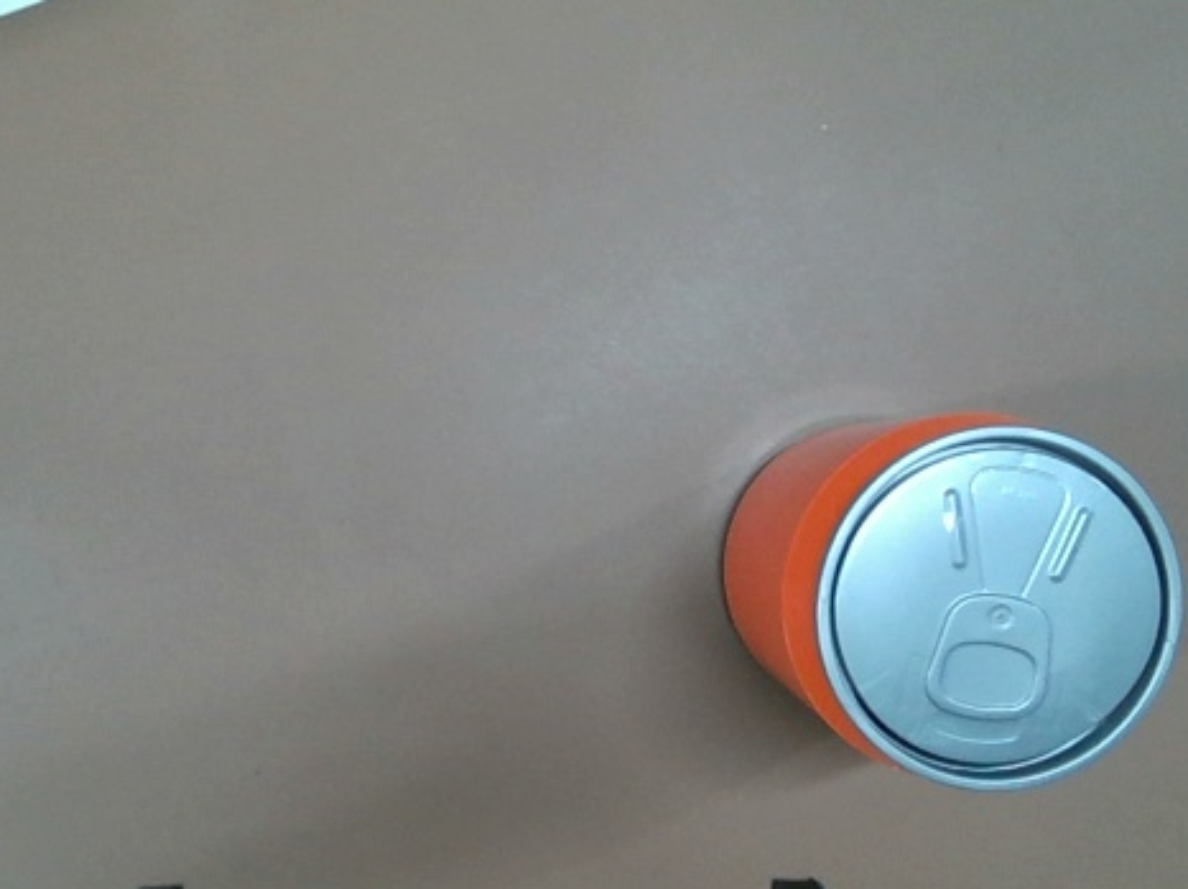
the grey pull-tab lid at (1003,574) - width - 6.3 in
